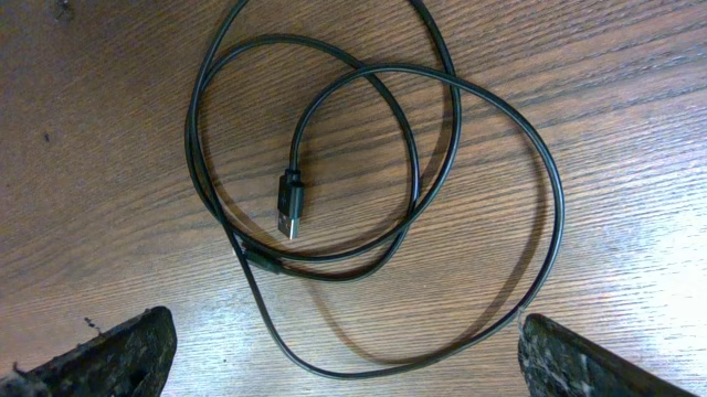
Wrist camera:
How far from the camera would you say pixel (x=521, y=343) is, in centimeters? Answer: 9 cm.
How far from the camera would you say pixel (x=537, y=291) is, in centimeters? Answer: 15 cm.
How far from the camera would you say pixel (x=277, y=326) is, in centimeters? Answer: 21 cm.
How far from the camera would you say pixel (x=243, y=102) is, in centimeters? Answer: 17 cm.
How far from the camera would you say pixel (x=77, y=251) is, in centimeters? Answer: 24 cm.
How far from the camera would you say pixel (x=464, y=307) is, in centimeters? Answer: 17 cm.
